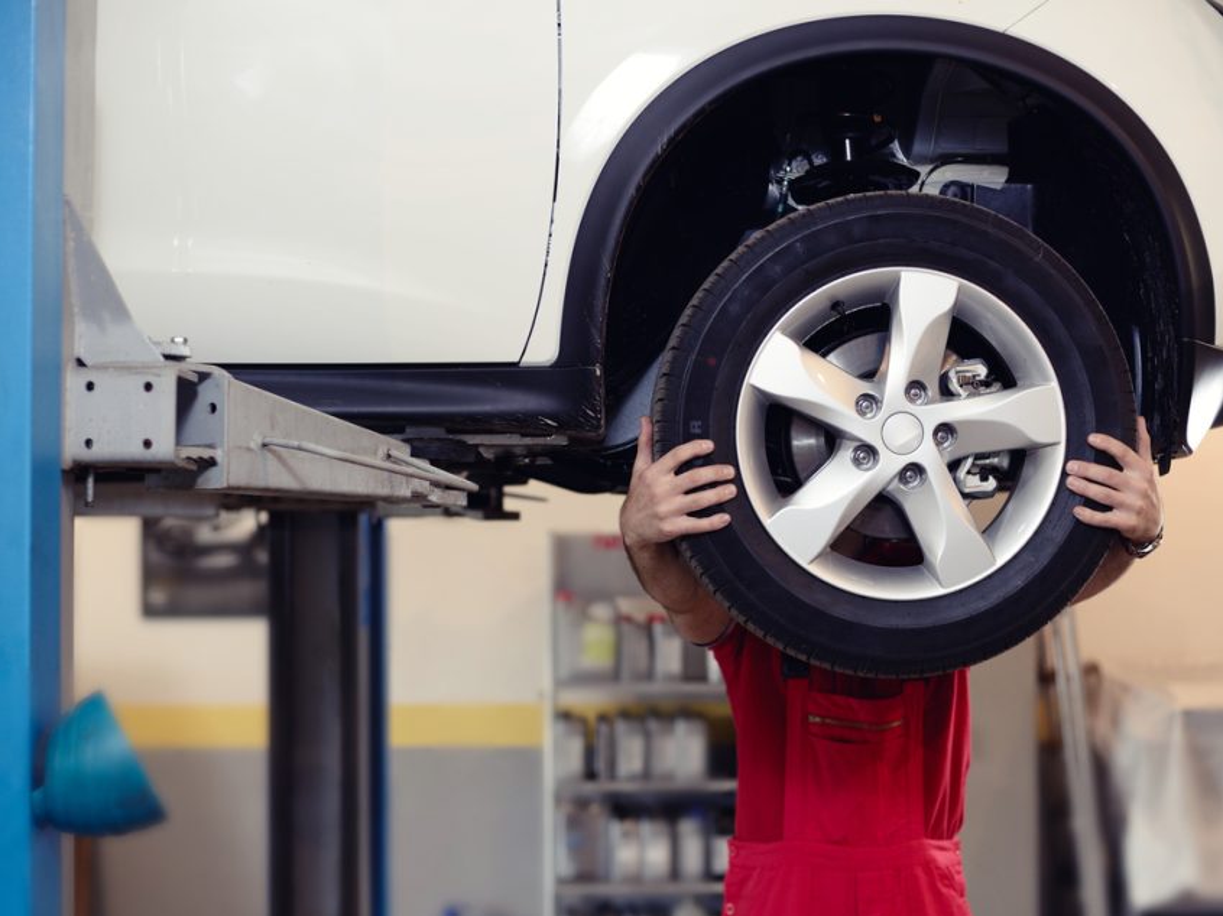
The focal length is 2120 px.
The brake caliper sits 3.0 m from the camera.
Measured in 3D, the distance from the mechanic at (846, 778) to the brake caliper at (979, 464) is 0.6 m.
Depth-wise, pixel (285, 700) exceeds the mechanic at (846, 778) by 1.3 m.
In camera coordinates, the wheel well has a depth of 3.2 m.
From the viewpoint of this photo, pixel (376, 392) is 3.0 m away.
In this image, the depth of pixel (352, 880) is roughly 4.7 m.
The camera depth at pixel (1077, 480) is 2.9 m.
Pixel (376, 392) and the wheel well at (891, 88) sit about 0.9 m from each other.
